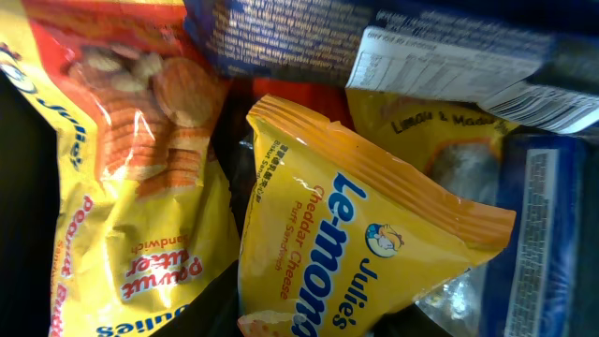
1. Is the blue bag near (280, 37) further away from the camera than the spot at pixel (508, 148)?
Nope
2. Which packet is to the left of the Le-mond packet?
A yellow and red peanut butter sandwich packet is to its left.
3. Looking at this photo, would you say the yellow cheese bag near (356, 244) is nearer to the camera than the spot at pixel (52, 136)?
Yep
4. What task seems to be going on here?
Picking up a snack packet
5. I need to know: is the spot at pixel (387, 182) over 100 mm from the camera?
Nope
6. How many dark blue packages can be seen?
There are two dark blue packages.
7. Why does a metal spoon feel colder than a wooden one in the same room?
Metal conducts heat away from your hand faster than wood does.
